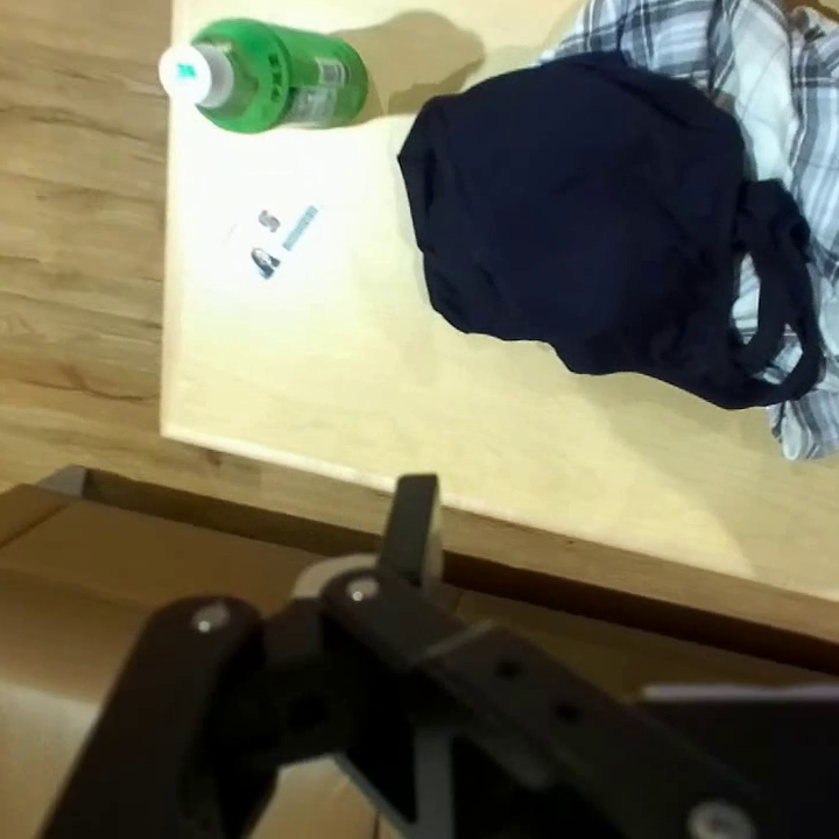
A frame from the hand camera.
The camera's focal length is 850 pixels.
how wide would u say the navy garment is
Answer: 27.6 centimeters
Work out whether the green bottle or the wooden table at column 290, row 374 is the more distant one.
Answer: The wooden table
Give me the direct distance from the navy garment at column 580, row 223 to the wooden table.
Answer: 30.1 centimeters
